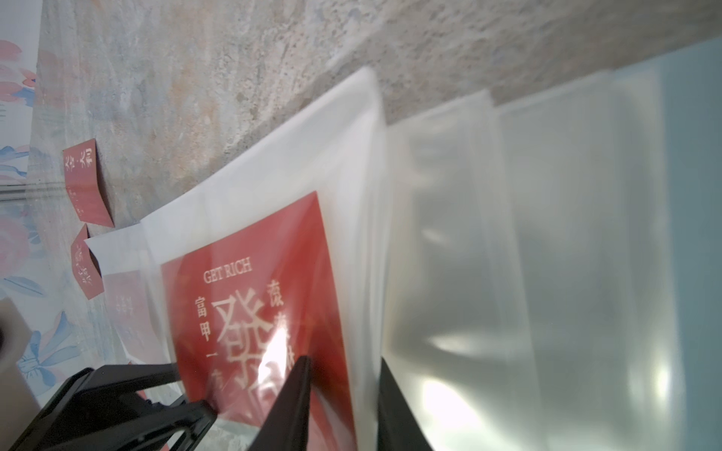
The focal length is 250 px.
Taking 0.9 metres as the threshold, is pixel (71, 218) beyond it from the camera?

no

